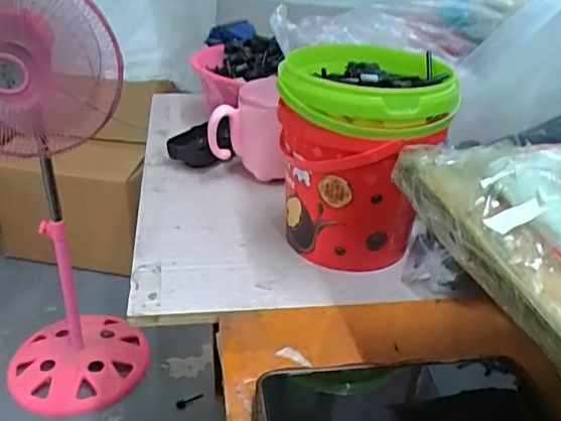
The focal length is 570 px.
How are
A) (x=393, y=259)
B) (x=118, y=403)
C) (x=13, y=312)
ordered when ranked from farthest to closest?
(x=13, y=312) → (x=118, y=403) → (x=393, y=259)

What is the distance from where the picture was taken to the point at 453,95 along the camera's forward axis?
0.408 m

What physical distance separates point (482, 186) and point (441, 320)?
15.0 centimetres

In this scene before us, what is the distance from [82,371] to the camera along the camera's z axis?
4.132 feet

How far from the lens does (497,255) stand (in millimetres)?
247

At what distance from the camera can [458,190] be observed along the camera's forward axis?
289mm

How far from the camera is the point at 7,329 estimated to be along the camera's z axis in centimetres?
143.3

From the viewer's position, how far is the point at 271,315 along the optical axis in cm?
41.2

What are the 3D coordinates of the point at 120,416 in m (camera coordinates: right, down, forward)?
(-0.336, 0.432, 1.197)

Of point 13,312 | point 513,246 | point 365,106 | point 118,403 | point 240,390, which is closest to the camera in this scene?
point 513,246

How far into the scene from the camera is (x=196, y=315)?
412 millimetres

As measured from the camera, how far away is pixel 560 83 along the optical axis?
0.499 m

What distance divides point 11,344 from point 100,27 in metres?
0.891

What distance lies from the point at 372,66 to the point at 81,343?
1107 mm

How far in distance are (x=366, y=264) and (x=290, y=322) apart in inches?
3.57

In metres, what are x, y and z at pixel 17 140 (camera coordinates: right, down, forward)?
(-0.460, -0.123, 0.999)

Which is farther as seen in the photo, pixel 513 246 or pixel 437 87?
pixel 437 87

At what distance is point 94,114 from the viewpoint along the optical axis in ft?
3.339

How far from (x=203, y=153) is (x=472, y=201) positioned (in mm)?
375

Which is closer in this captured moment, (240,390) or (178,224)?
(240,390)

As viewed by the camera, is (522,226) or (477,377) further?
(477,377)

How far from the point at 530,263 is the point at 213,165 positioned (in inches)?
16.43

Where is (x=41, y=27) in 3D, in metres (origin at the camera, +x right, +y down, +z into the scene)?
(-0.387, -0.296, 0.925)
